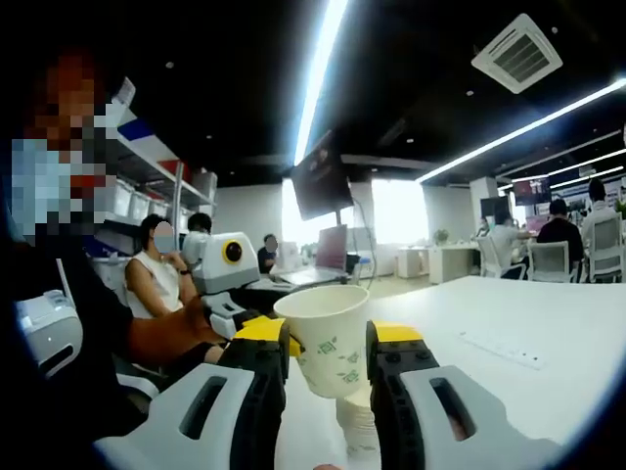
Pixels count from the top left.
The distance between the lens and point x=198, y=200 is 2694 mm.
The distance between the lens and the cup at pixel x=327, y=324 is 122 mm.
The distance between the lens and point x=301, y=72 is 1836 mm.
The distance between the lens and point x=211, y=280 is 199 mm.
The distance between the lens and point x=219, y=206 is 4747 mm.
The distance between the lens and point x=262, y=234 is 4811 mm.
